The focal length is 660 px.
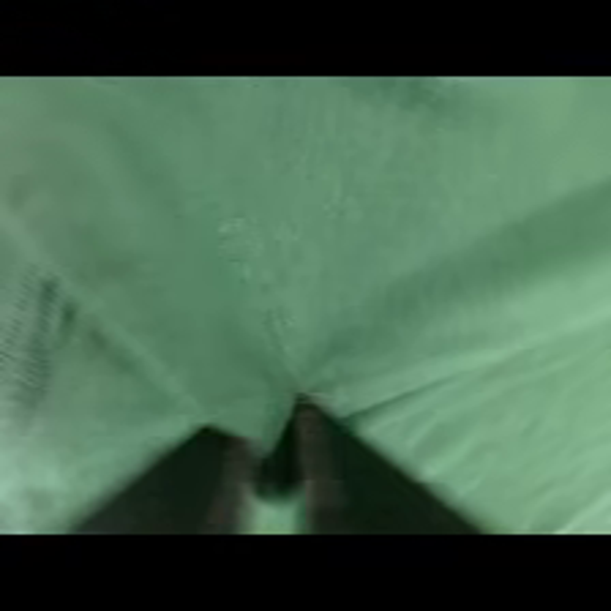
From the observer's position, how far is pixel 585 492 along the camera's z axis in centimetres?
29.0

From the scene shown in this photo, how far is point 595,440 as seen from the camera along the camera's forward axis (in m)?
0.274

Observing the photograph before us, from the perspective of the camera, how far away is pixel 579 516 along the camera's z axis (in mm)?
299

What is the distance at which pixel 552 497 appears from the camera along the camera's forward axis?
285 mm
